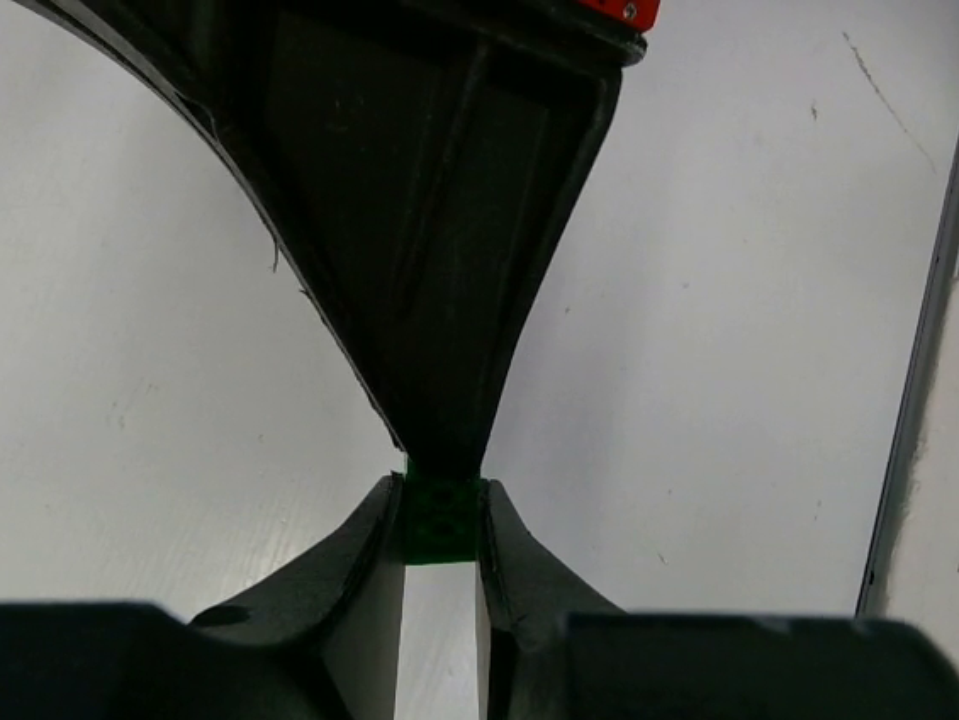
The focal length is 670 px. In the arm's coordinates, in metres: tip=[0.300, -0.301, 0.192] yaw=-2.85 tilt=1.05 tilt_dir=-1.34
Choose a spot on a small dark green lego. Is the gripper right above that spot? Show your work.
Small dark green lego: at (442, 513)
Spot straight below the gripper: (441, 490)
Offset right in the picture ≈ 0.000 m
Offset up in the picture ≈ -0.005 m
Picture right, in the arm's axes = (cos(yaw), sin(yaw)) = (cos(-2.85), sin(-2.85)) = (-0.958, -0.287)
Picture up, in the arm's axes = (-sin(yaw), cos(yaw)) = (0.287, -0.958)
Move = offset right × picture right + offset up × picture up = 0.000 × (-0.958, -0.287) + (-0.005) × (0.287, -0.958) = (-0.001, 0.005) m
New position = tip + move = (0.300, -0.301) + (-0.001, 0.005) = (0.299, -0.296) m
Length of the move = √((-0.001)² + 0.005²) = 0.005 m
Lined up (within 0.02 m)? 0.005 < 0.02, so yes
